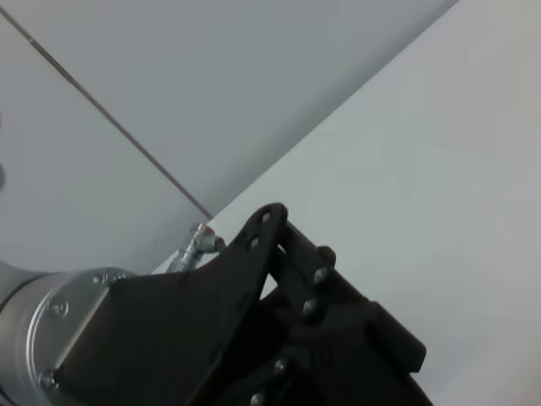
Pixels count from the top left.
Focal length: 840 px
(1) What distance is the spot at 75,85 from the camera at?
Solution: approx. 66.9 centimetres
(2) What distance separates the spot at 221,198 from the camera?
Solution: approx. 75.9 centimetres
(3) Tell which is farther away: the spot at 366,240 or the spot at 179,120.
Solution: the spot at 179,120
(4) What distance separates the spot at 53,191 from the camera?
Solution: approx. 70.1 centimetres
